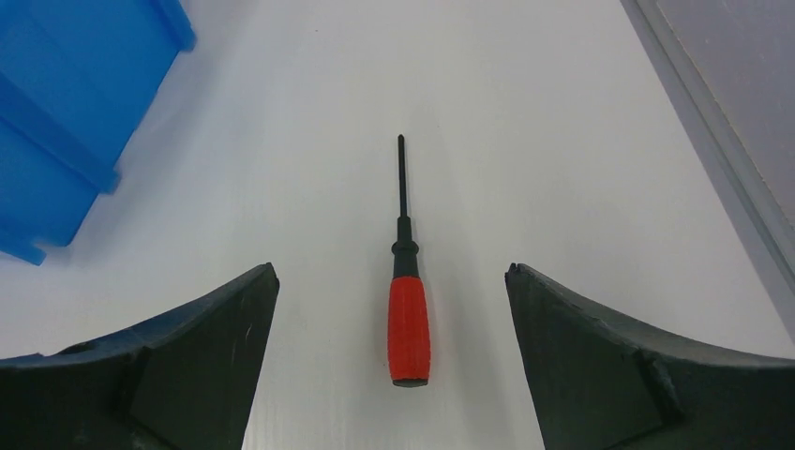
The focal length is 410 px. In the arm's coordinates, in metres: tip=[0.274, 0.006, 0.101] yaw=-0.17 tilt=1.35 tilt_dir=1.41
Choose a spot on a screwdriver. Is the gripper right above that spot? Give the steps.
Screwdriver: pixel (409, 323)
Going straight down, the gripper lands at: (394, 318)
Gap right in the picture ≈ 0.008 m
Gap up in the picture ≈ -0.003 m
Picture right, in the arm's axes = (cos(yaw), sin(yaw)) = (cos(-0.17), sin(-0.17)) = (0.986, -0.169)
Picture up, in the arm's axes = (-sin(yaw), cos(yaw)) = (0.169, 0.986)
Move = gap right × picture right + gap up × picture up = 0.008 × (0.986, -0.169) + (-0.003) × (0.169, 0.986) = (0.007, -0.004) m
Goal = tip + move = (0.274, 0.006) + (0.007, -0.004) = (0.281, 0.002) m
Length of the move = √(0.007² + (-0.004)²) = 0.008 m
Lined up (within 0.02 m)? 0.008 < 0.02, so yes
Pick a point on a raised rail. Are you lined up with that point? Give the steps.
Raised rail: pixel (722, 159)
Going straight down, the gripper lands at: (394, 318)
Gap right in the picture ≈ 0.227 m
Gap up in the picture ≈ 0.115 m
Picture right, in the arm's axes = (cos(yaw), sin(yaw)) = (cos(-0.17), sin(-0.17)) = (0.986, -0.169)
Picture up, in the arm's axes = (-sin(yaw), cos(yaw)) = (0.169, 0.986)
Move = gap right × picture right + gap up × picture up = 0.227 × (0.986, -0.169) + 0.115 × (0.169, 0.986) = (0.243, 0.075) m
Goal = tip + move = (0.274, 0.006) + (0.243, 0.075) = (0.517, 0.081) m
Length of the move = √(0.243² + 0.075²) = 0.254 m
Lined up (within 0.02 m)? 0.254 ≥ 0.02, so no
